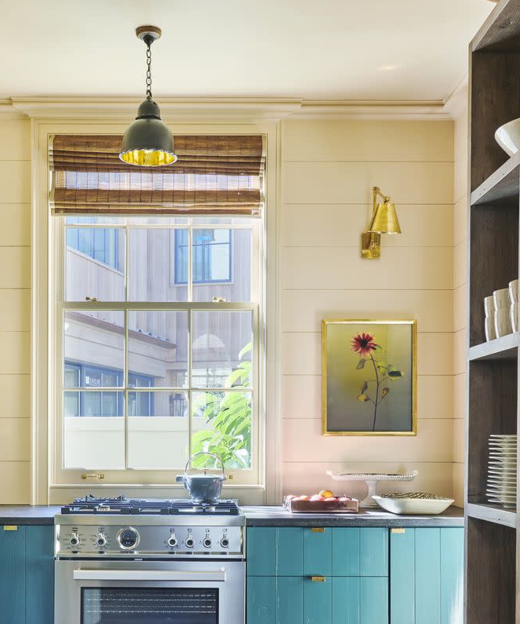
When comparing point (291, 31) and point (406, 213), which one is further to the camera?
point (406, 213)

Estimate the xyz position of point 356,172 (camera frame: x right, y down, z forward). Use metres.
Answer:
(0.47, -0.67, 4.41)

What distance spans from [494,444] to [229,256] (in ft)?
6.77

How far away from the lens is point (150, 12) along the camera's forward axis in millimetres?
3447

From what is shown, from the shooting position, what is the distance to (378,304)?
4.33m

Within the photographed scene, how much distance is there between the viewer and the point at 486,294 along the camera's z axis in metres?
2.75

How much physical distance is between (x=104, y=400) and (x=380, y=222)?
1563 millimetres

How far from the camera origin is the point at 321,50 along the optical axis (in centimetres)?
386

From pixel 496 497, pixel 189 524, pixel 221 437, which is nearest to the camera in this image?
pixel 496 497

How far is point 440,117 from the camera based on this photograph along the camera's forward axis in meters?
4.46

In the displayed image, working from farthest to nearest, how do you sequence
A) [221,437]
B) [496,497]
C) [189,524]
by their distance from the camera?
[221,437] → [189,524] → [496,497]

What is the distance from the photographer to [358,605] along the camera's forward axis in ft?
11.6

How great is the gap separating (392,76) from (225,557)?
228 centimetres

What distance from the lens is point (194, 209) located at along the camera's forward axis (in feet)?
14.1

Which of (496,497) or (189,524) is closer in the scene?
(496,497)

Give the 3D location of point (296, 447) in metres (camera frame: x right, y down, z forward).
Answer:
(0.18, 0.66, 4.20)

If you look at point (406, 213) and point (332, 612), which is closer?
point (332, 612)

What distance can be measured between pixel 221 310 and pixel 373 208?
2.92 feet

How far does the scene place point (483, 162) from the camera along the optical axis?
277 cm

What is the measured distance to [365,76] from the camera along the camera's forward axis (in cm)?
414

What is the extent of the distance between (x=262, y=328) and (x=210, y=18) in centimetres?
146

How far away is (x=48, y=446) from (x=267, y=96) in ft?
6.53

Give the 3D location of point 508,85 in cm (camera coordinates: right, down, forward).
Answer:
(75, -68, 279)
